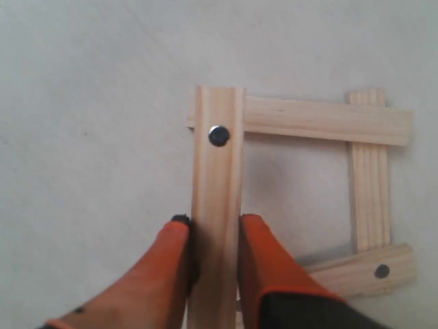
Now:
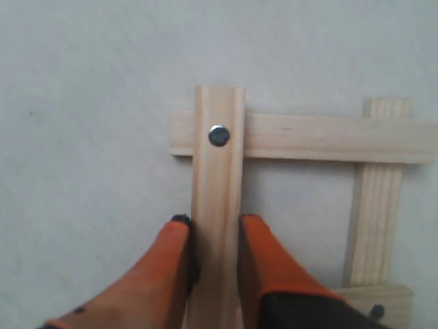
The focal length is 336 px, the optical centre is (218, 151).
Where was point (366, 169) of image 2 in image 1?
[354, 148]
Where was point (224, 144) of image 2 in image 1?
moved
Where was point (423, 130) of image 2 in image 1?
[400, 111]
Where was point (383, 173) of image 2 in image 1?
[370, 152]
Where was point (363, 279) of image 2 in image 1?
[368, 244]
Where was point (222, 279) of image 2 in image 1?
on the gripper
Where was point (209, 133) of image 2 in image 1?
moved
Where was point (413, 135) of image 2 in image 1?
[391, 116]
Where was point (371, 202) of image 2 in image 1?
[364, 178]
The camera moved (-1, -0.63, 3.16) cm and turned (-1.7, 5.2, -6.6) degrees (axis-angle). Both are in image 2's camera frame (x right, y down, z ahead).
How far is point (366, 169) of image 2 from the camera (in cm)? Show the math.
Same point in image 1: (354, 148)
Lens distortion: small
With the camera's turn undone = (354, 148) rotated by (1.7, -5.2, 6.6) degrees = (320, 152)
Disparity in x = 320 - 366 = -46 px
Pixels from centre = 320 - 218 = 102 px
Depth = (focal length · move right - pixels from centre · move ahead) / disparity = (336 · (-1) - 102 · 3.16) / (-46) = (-336 - 322.32) / (-46) = -658.32 / (-46) = 14.3 cm
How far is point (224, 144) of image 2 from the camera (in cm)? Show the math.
Same point in image 1: it moved, so can't triangulate
Estimated depth ≈ 11.0 cm
